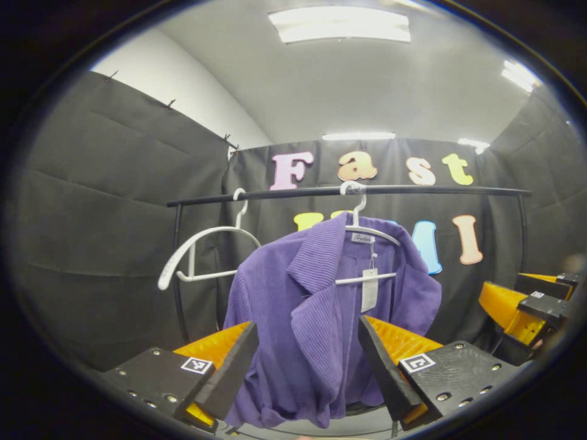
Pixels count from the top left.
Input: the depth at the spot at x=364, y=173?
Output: 103.6 cm
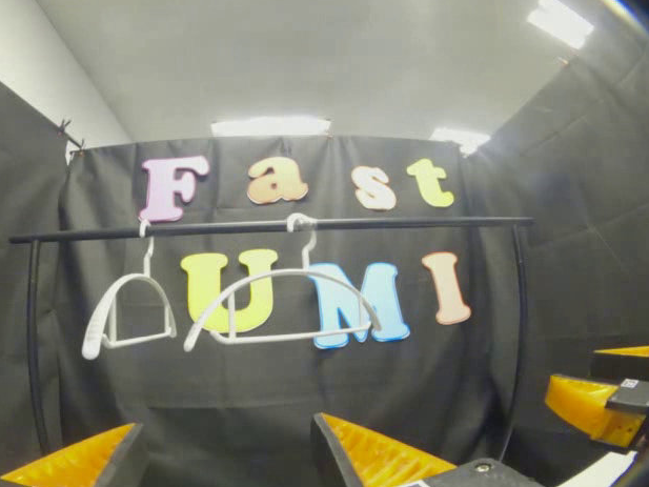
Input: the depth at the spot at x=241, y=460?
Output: 78.0 cm
